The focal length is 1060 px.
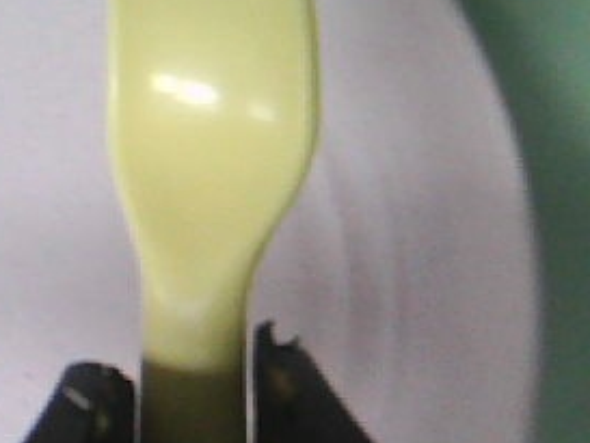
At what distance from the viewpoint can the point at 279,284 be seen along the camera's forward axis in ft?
0.68

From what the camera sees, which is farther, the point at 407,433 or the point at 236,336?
the point at 407,433

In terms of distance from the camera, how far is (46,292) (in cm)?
20.9

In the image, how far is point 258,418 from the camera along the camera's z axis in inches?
4.18

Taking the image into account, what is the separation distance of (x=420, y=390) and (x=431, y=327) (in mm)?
12

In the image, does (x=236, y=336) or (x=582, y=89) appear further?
(x=582, y=89)

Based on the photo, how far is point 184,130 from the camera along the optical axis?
0.12m

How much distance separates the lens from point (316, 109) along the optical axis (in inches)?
4.93

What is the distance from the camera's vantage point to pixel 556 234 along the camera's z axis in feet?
0.68

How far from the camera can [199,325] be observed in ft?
0.38

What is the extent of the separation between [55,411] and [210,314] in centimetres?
2.2

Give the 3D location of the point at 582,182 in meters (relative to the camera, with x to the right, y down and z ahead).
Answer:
(0.053, -0.008, 0.206)

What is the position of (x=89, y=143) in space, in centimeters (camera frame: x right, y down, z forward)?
(-4.1, -1.5, 20.8)

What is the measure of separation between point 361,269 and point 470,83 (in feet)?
0.14

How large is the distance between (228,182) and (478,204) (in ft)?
0.27

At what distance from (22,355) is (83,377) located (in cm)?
10.7

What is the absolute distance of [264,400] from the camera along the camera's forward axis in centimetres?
10.4

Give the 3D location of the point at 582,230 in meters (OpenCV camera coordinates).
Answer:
(0.053, 0.001, 0.206)

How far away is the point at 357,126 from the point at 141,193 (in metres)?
0.09

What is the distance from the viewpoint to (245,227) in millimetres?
119
